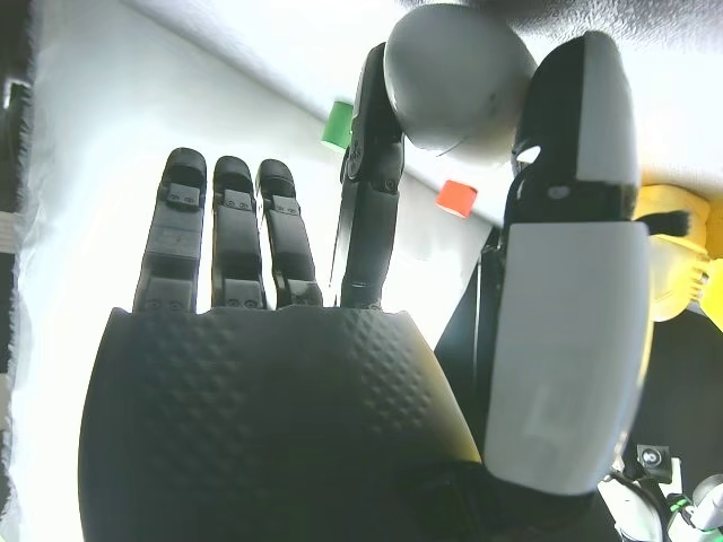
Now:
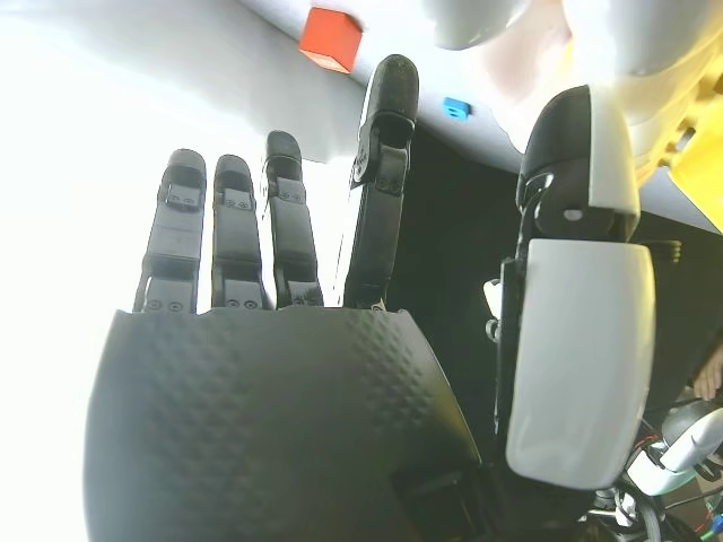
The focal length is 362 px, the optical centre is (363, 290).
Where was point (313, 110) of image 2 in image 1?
[425, 221]
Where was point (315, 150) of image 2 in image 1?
[421, 250]
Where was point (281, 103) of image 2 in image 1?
[405, 216]
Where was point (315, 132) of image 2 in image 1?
[423, 237]
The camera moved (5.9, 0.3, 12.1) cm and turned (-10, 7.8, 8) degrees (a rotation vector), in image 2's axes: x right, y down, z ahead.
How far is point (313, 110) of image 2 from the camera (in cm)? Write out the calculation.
Same point in image 1: (425, 221)
Lens distortion: small
With the camera's turn undone = (425, 221) rotated by (10, -7.8, -8) degrees = (362, 149)
Disparity in x = 362 - 313 = 49 px
Pixels from centre = 362 - 363 = -1 px
Depth = (focal length * move right - pixels from centre * move ahead) / disparity = (362 * 5.9 - (-1) * 12.1) / 49 = (2135.8 - (-12.1)) / 49 = 2147.9 / 49 = 43.8 cm
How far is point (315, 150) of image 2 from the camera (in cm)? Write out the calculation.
Same point in image 1: (421, 250)
Lens distortion: small
With the camera's turn undone = (421, 250) rotated by (10, -7.8, -8) degrees = (362, 181)
Disparity in x = 362 - 315 = 47 px
Pixels from centre = 362 - 363 = -1 px
Depth = (focal length * move right - pixels from centre * move ahead) / disparity = (362 * 5.9 - (-1) * 12.1) / 47 = (2135.8 - (-12.1)) / 47 = 2147.9 / 47 = 45.7 cm
